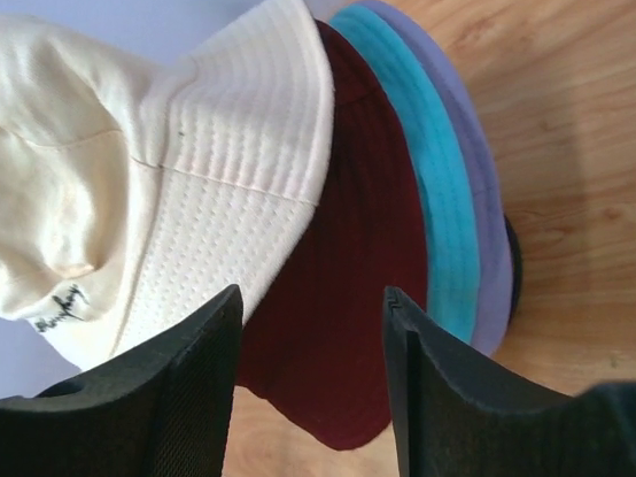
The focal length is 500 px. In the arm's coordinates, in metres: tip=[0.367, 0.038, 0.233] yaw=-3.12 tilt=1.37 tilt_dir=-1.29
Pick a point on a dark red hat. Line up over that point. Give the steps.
Dark red hat: at (312, 368)
Where the gripper would land: (627, 357)
Error right in the picture ≈ -0.077 m
Error up in the picture ≈ -0.010 m
Picture right, in the arm's axes = (cos(yaw), sin(yaw)) = (cos(-3.12), sin(-3.12)) = (-1.000, -0.022)
Picture up, in the arm's axes = (-sin(yaw), cos(yaw)) = (0.022, -1.000)
Move = error right · picture right + error up · picture up = -0.077 · (-1.000, -0.022) + (-0.010) · (0.022, -1.000) = (0.077, 0.012) m
Goal = tip + move = (0.367, 0.038) + (0.077, 0.012) = (0.444, 0.050) m
Length of the move = √(0.077² + 0.012²) = 0.078 m
Already lined up (within 0.02 m)? 0.078 ≥ 0.02, so no
